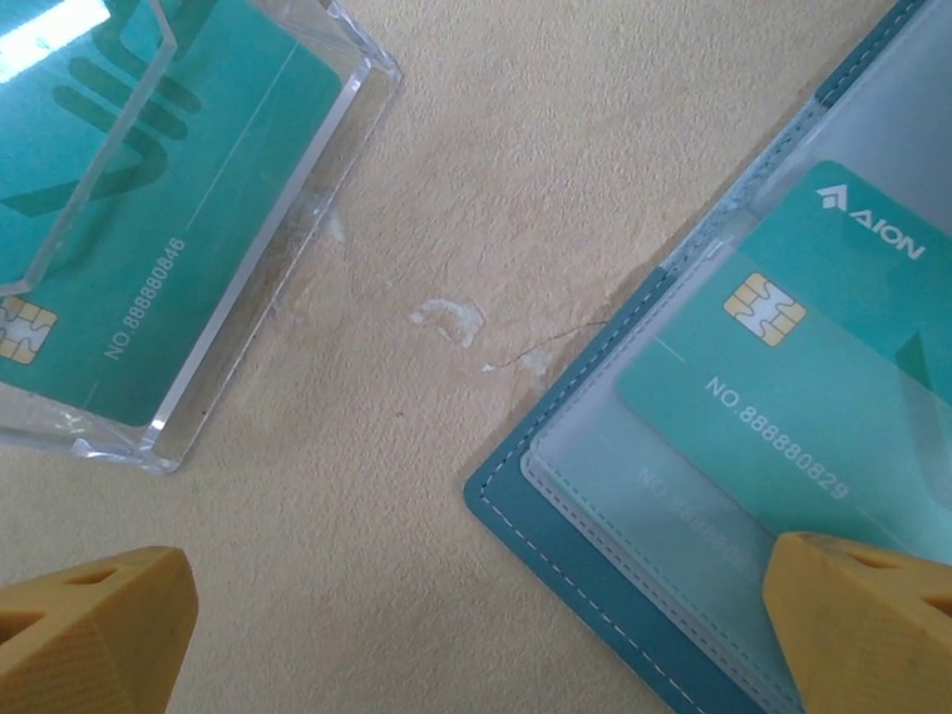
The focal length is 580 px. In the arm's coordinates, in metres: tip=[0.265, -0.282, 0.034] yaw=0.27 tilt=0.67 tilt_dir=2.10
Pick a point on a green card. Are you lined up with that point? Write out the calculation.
Green card: pixel (789, 387)
Going straight down, the gripper lands at: (493, 548)
Offset right in the picture ≈ 0.052 m
Offset up in the picture ≈ 0.029 m
Picture right, in the arm's axes = (cos(yaw), sin(yaw)) = (cos(0.27), sin(0.27)) = (0.964, 0.267)
Picture up, in the arm's axes = (-sin(yaw), cos(yaw)) = (-0.267, 0.964)
Move = offset right × picture right + offset up × picture up = 0.052 × (0.964, 0.267) + 0.029 × (-0.267, 0.964) = (0.042, 0.042) m
Goal = tip + move = (0.265, -0.282) + (0.042, 0.042) = (0.307, -0.240) m
Distance to move = √(0.042² + 0.042²) = 0.059 m
Lined up (within 0.02 m)? 0.059 ≥ 0.02, so no
